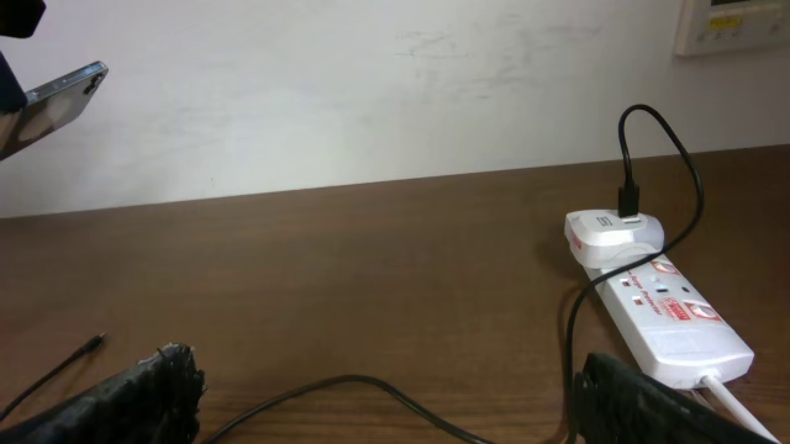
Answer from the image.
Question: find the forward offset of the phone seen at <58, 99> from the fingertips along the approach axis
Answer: Roughly 20 centimetres ahead of the tips.

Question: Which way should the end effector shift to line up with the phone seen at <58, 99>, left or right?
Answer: Left for the phone seen at <58, 99>.

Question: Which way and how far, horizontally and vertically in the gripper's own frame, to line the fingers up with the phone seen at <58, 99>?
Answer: The gripper should go 22 centimetres to the left and 4 centimetres up.

